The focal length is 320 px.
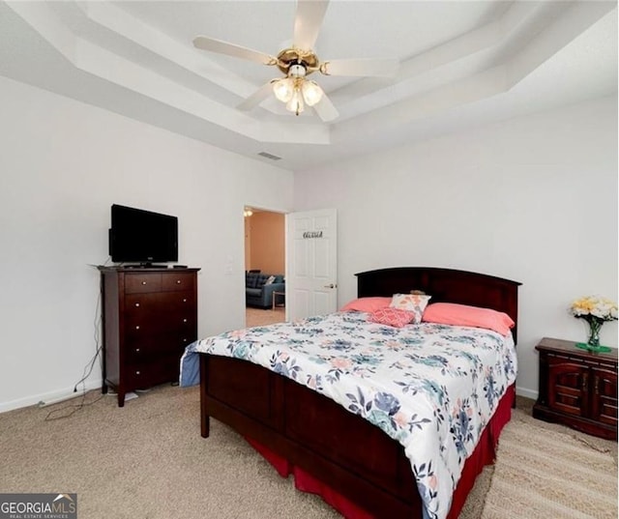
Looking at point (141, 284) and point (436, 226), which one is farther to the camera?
point (436, 226)

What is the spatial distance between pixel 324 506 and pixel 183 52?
3.48 meters

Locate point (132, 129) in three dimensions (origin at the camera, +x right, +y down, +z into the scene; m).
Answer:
(-1.90, -1.40, 3.42)

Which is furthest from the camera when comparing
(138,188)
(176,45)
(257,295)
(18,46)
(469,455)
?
(257,295)

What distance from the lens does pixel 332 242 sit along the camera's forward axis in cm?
464

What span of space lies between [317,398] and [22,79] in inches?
137

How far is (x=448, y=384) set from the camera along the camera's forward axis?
1.58m

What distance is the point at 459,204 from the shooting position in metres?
3.57

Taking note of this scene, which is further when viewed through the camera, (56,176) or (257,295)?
(257,295)

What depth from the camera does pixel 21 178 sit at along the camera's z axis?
2.74 metres

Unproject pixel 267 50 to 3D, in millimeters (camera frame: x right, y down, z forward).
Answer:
(-363, -1803, 2754)

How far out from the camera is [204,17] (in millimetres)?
2373

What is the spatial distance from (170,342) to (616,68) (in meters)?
4.36

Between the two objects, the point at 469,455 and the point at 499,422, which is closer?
the point at 469,455

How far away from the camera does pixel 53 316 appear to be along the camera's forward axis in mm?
2928

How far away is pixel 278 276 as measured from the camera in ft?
27.5

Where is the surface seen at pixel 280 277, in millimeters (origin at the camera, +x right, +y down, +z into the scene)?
(-744, 479, 8320)

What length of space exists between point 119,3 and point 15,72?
1.09 m

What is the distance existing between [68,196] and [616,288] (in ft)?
16.2

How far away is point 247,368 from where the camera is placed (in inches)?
80.9

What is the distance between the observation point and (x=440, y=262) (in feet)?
12.1

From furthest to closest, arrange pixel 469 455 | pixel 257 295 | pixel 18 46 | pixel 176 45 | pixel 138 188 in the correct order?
pixel 257 295, pixel 138 188, pixel 176 45, pixel 18 46, pixel 469 455

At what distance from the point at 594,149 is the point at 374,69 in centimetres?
219
